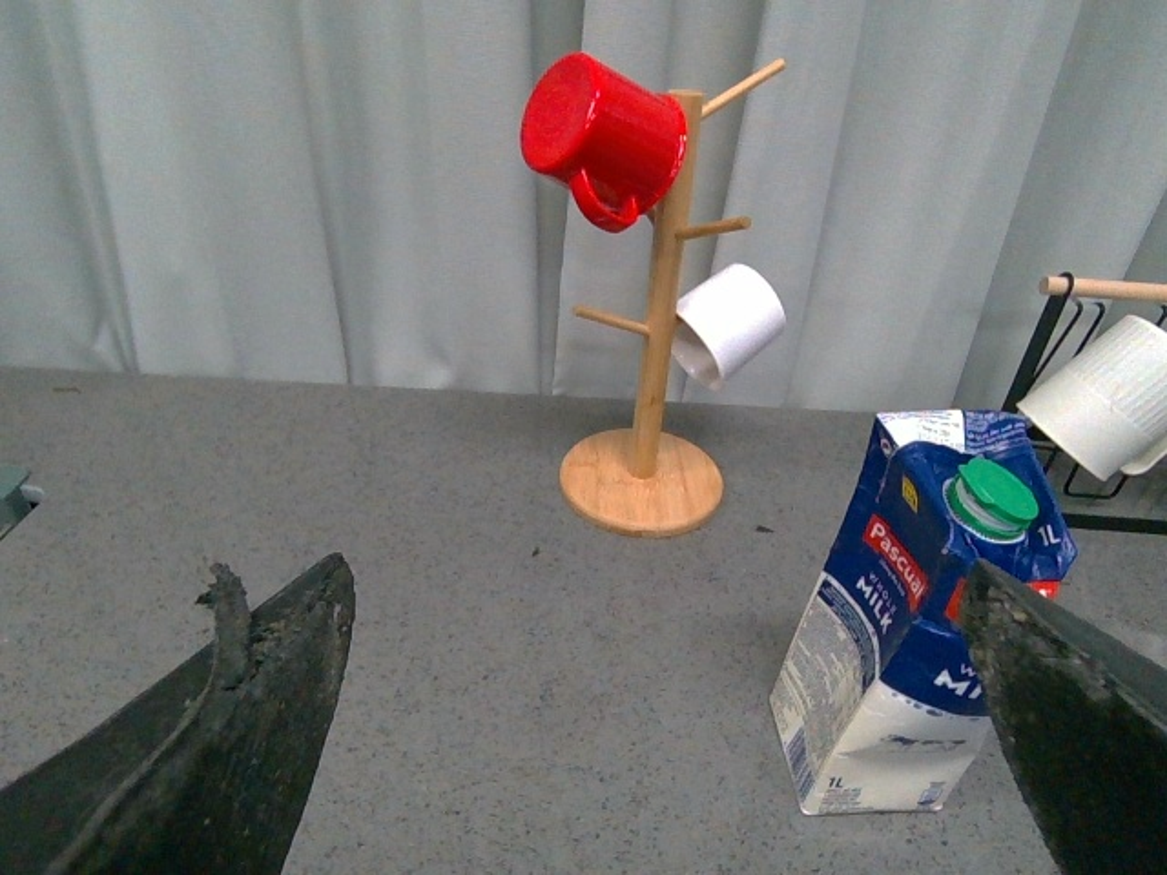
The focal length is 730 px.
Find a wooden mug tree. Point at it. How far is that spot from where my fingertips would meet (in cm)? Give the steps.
Where the fingertips would meet: pixel (655, 580), depth ≈ 10.2 cm
Wooden mug tree: pixel (642, 482), depth ≈ 57.0 cm
Ahead = object depth - fingertip depth = 57.0 - 10.2 = 46.8 cm
Right of the fingertips ≈ 3.7 cm
Down from the fingertips ≈ 0.8 cm
Distance = √(ahead² + right² + down²) = √(46.8² + 3.7² + 0.8²) = 47.0 cm
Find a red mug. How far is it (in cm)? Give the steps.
Location: (606, 135)
Opposite edges: (526, 107), (671, 180)
Apparent size = √((671 - 526)² + (180 - 107)²) = 162 px
True size ≈ 9.2 cm
Distance = focal length · true size / apparent size = 730 · 9.2 / 162 = 41.5 cm
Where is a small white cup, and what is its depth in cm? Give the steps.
Location: (732, 314)
Opposite edges: (678, 362), (766, 283)
Apparent size = √((766 - 678)² + (362 - 283)²) = 118 px
True size ≈ 8.6 cm
Distance = focal length · true size / apparent size = 730 · 8.6 / 118 = 53.2 cm
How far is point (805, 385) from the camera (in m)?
0.70
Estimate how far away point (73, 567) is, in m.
0.47
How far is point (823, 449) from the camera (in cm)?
64.5
